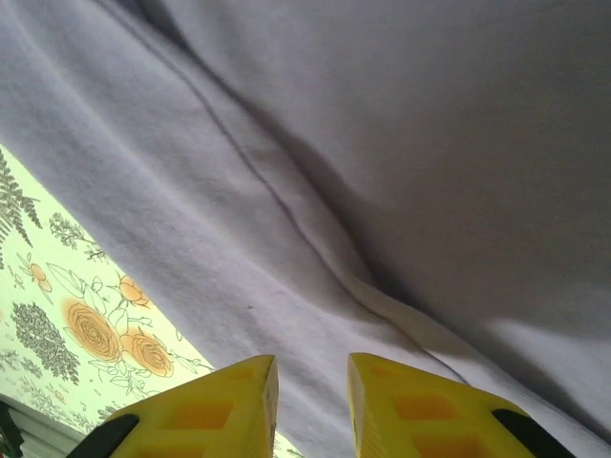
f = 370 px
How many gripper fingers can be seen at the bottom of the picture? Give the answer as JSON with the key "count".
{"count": 2}
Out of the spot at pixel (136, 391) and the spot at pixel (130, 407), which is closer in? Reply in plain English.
Closer: the spot at pixel (130, 407)
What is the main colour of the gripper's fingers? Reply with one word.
Yellow
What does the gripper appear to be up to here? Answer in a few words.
Handling a piece of cloth
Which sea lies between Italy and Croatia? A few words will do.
The Adriatic Sea
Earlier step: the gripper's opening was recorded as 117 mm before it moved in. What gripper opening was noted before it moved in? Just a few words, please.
117 mm
